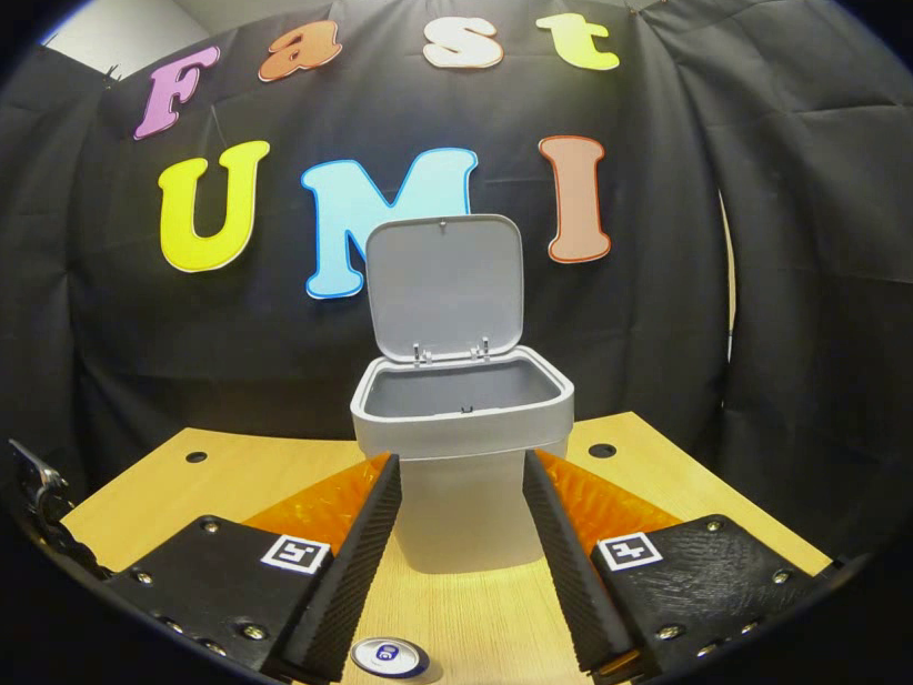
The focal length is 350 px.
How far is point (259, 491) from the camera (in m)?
0.443
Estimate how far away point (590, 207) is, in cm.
67.4
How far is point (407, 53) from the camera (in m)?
0.593
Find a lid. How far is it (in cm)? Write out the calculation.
Location: (444, 260)
Edge pixels: (368, 292), (523, 282)
Size in the image = √((523 − 368)² + (292 − 282)²) = 155 px
True size ≈ 19.2 cm
Distance = focal length × true size / size in the image = 350 × 19.2 / 155 = 43.4 cm
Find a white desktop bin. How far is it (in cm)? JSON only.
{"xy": [460, 402], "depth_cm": 45.9}
